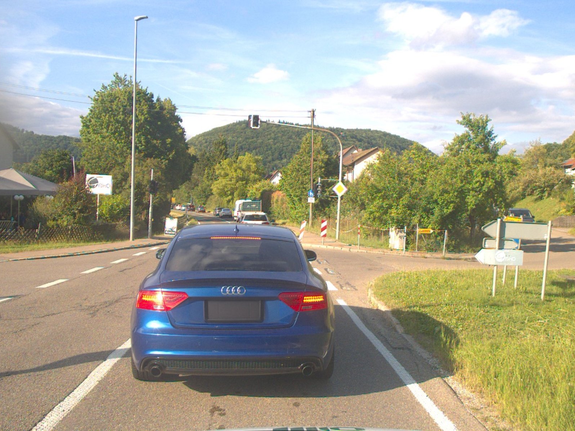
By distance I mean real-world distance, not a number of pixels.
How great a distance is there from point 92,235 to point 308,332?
26692 mm

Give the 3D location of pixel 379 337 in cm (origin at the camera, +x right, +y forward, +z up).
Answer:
(114, 723, -145)

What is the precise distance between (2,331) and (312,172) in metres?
44.7

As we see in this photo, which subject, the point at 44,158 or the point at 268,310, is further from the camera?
the point at 44,158

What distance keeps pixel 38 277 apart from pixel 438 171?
65.7 feet

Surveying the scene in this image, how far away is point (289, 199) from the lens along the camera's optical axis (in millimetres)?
58371

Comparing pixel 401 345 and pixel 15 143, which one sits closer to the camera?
pixel 401 345

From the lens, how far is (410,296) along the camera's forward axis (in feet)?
32.6

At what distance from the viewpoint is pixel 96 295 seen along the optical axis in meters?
11.0

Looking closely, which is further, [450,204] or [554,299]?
[450,204]

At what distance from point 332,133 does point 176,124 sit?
4344cm

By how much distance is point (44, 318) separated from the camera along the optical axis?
8.53 m

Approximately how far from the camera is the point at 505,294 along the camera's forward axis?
37.8 ft

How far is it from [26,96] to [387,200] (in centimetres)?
2938

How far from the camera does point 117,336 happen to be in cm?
721

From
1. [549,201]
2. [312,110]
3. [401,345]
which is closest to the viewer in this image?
[401,345]

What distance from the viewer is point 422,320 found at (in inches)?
321

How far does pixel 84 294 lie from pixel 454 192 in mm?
19387

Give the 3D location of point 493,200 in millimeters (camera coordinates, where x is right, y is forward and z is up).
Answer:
(10117, 28411, 687)

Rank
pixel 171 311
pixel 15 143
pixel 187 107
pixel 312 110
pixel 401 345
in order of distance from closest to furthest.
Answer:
pixel 171 311, pixel 401 345, pixel 187 107, pixel 312 110, pixel 15 143

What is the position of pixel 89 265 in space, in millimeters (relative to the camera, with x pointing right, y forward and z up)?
(-6013, 17622, -1444)

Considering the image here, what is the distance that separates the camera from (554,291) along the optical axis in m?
13.4

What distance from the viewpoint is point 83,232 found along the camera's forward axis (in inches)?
1121
